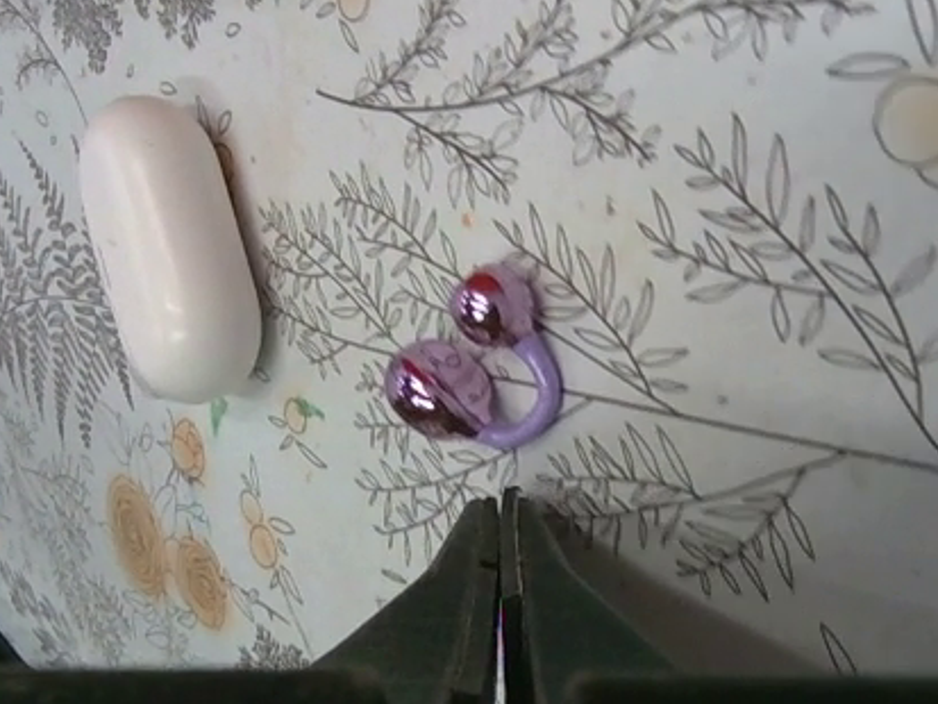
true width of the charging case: 31 mm
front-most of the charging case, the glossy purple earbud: The glossy purple earbud
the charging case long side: 65 mm
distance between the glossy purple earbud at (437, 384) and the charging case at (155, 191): 85 mm
